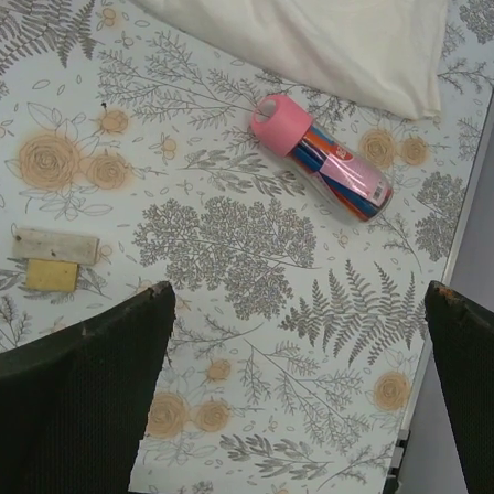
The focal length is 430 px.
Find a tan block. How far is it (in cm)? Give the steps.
Position in the image: (49, 276)
Edges: (50, 290), (53, 261)
Apparent size = sqrt((53 - 50)**2 + (290 - 261)**2) = 29 px
Actual size ~ 2.1 cm
Depth = focal length * actual size / apparent size = 430 * 2.1 / 29 = 31.1 cm
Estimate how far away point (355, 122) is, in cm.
40.7
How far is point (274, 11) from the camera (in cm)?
34.6
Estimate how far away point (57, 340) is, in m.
0.093
